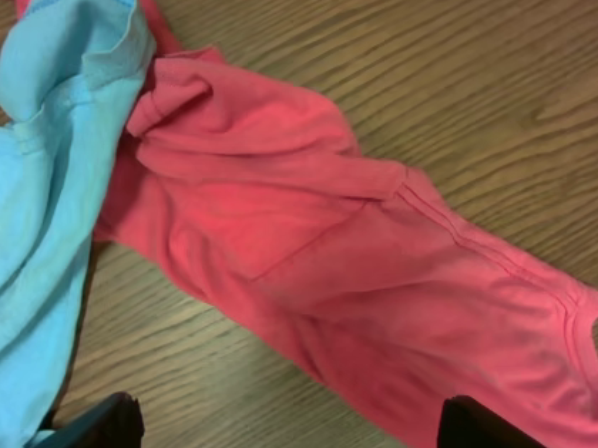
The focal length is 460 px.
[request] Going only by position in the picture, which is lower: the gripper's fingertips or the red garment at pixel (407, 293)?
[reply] The gripper's fingertips.
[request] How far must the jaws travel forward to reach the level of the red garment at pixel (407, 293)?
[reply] 0.191 m.
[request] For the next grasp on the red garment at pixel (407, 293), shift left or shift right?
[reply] Right.
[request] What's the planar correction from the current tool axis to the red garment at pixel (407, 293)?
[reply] 0.076 m right, then 0.080 m down.
